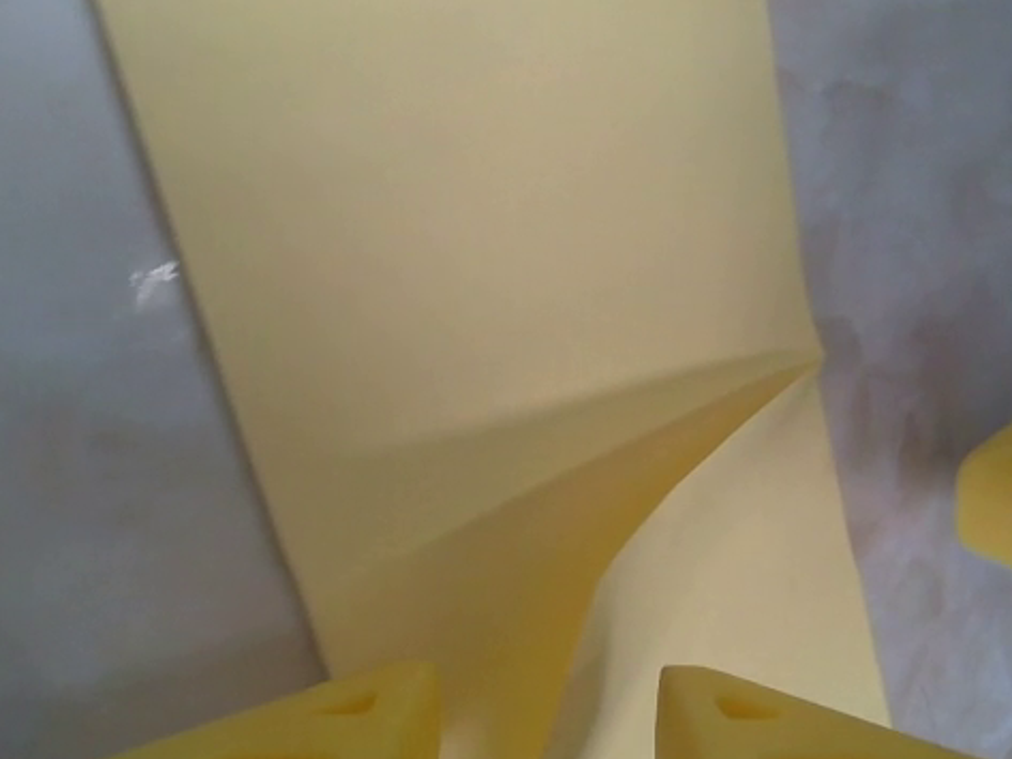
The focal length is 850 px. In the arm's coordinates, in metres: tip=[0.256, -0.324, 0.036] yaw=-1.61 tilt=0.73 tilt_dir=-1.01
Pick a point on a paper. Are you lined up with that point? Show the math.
Paper: at (473, 197)
Where the gripper would land, going straight down: (449, 643)
Error right in the image ~ 0.003 m
Error up in the image ~ 0.059 m
Image right, in the arm's axes = (cos(yaw), sin(yaw)) = (cos(-1.61), sin(-1.61)) = (-0.039, -0.999)
Image up, in the arm's axes = (-sin(yaw), cos(yaw)) = (0.999, -0.039)
Move = error right * image right + error up * image up = 0.003 * (-0.039, -0.999) + 0.059 * (0.999, -0.039) = (0.059, -0.005) m
Target = tip + move = (0.256, -0.324) + (0.059, -0.005) = (0.315, -0.329) m
Length of the move = sqrt(0.059**2 + (-0.005)**2) = 0.059 m
Lined up (within 0.02 m)? 0.059 >= 0.02, so no
